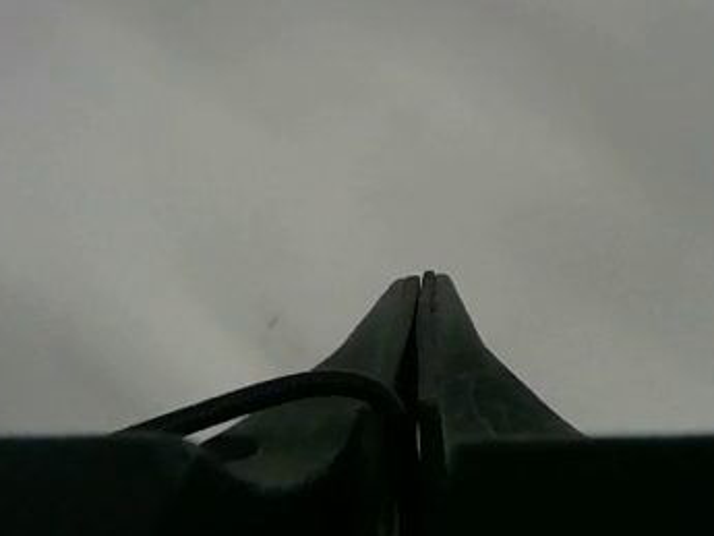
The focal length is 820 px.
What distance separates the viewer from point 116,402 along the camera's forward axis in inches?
15.26

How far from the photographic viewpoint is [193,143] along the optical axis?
0.402 m

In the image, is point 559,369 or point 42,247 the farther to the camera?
point 42,247

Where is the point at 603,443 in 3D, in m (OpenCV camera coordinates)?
(0.010, 0.007, 0.033)

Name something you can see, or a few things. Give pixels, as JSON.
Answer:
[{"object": "thin black cable", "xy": [272, 398]}]

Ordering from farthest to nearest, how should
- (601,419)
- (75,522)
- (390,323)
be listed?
(601,419), (390,323), (75,522)

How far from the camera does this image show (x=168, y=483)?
3.4 cm

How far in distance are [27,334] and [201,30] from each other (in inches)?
6.81

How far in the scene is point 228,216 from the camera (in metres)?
0.381

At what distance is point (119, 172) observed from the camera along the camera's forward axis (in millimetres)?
421

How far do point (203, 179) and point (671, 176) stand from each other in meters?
0.215

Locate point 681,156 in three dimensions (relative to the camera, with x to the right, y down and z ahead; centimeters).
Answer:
(11.9, -4.0, 28.6)

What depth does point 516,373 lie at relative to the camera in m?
0.299

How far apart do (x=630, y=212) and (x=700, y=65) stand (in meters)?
0.062

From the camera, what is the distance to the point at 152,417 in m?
0.376

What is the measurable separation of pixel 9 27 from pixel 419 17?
27.2cm

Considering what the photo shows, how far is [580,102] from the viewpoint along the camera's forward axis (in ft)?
1.015

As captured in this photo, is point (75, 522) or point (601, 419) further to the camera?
point (601, 419)
